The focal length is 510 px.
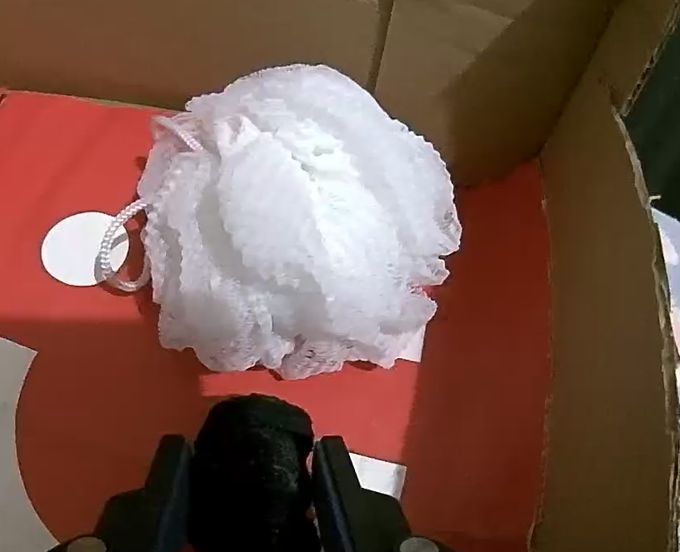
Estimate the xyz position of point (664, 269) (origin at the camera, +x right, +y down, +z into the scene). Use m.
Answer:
(0.071, -0.003, 0.096)

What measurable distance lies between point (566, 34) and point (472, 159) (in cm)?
6.5

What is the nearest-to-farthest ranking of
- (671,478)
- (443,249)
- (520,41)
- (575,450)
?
1. (671,478)
2. (575,450)
3. (443,249)
4. (520,41)

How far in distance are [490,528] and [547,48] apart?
14.5 centimetres

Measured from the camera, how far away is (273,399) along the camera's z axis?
12.2cm

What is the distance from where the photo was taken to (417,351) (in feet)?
0.537

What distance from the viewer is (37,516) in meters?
0.111

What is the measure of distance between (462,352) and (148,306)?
10.1 cm

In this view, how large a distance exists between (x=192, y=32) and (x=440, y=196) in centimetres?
11.4

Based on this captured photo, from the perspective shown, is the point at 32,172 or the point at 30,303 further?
the point at 32,172

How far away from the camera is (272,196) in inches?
4.53

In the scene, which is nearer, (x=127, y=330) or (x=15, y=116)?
(x=127, y=330)

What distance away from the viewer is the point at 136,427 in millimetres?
132

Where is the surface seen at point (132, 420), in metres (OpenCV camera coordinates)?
(-0.058, 0.041, 0.133)

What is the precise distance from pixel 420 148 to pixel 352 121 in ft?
0.065

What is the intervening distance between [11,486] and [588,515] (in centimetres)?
14.7

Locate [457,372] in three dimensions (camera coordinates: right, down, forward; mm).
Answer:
(38, 30, 158)

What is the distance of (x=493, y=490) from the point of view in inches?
4.97

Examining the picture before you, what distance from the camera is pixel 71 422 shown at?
128 mm

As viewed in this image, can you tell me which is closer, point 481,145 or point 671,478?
point 671,478

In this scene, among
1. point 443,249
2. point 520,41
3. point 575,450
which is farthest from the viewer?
point 520,41

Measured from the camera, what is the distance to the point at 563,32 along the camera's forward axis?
0.142 metres

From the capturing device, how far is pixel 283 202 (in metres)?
0.115
